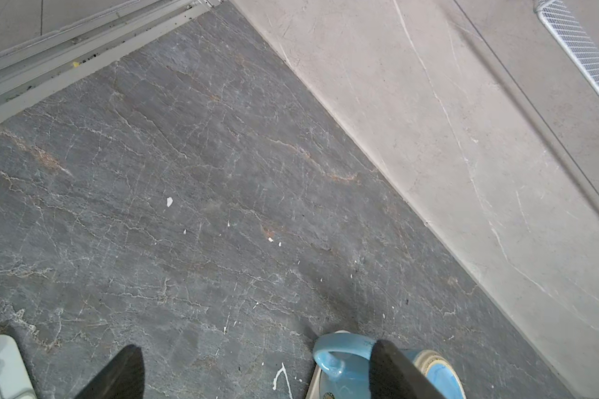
Which side of the gripper, left or right, faces away from the blue mug in the camera image?
Answer: left
In a sideways sweep starting at the far left edge of the camera view, does the gripper line up with the blue mug before or after its current spot?
Answer: after
